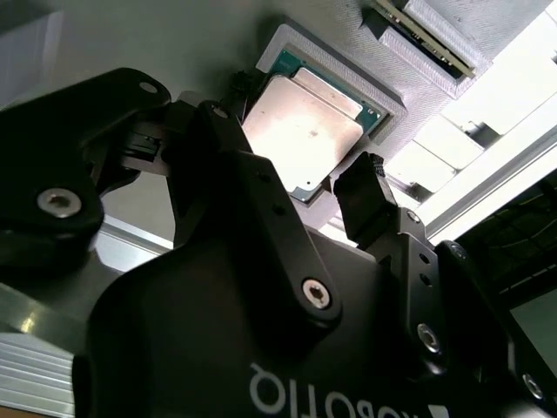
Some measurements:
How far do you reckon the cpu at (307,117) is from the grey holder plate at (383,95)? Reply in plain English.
About 2.9 cm.
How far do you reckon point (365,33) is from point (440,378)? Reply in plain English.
About 11.1 cm.
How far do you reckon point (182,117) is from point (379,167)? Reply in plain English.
About 8.3 cm.
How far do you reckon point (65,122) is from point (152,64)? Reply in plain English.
About 6.7 cm.
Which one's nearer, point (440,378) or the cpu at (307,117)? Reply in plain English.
Point (440,378) is closest.
